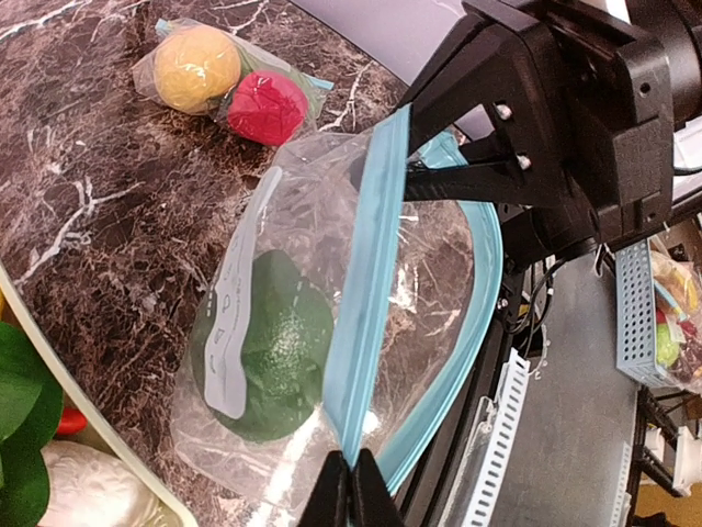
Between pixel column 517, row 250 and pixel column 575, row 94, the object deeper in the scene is pixel column 517, row 250.
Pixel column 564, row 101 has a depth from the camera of 3.6 inches.
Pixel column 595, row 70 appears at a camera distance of 2.9 inches.
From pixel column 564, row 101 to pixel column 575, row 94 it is 0.3 inches.
